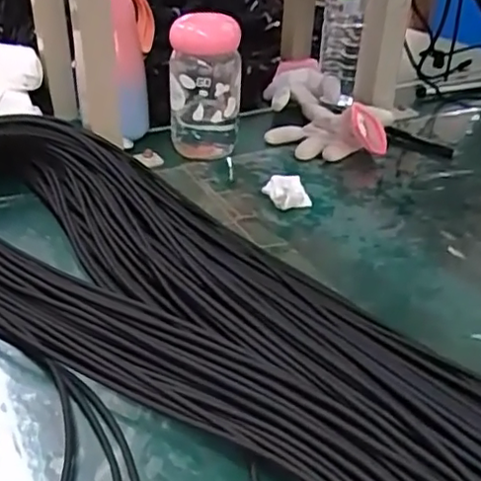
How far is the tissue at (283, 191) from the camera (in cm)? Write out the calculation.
Endpoints: (261, 191), (306, 192)
Real size ≈ 4.1 cm
Size in pixels = √((306 - 261)² + (192 - 191)²) = 45 px
Focal length ≈ 610 px
Distance from the camera = focal length × real size / size in pixels = 610 × 4.1 / 45 = 55.6 cm
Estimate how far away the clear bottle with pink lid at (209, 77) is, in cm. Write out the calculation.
Endpoints: (204, 13), (204, 160)
Real size ≈ 14.9 cm
Size in pixels = 160 - 13 = 147 px
Distance from the camera = focal length × real size / size in pixels = 610 × 14.9 / 147 = 61.8 cm
